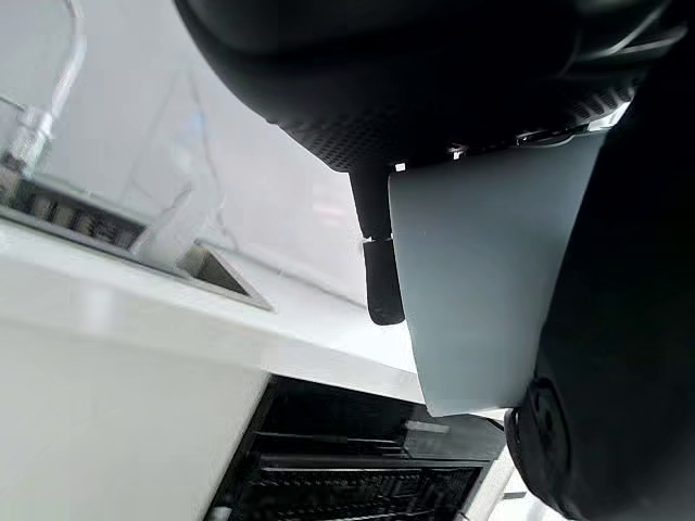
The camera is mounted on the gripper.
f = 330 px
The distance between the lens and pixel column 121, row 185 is sixty-six centimetres.
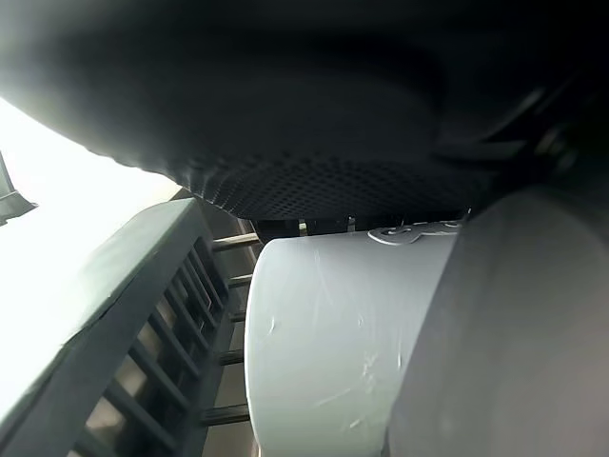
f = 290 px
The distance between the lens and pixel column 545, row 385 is six centimetres.
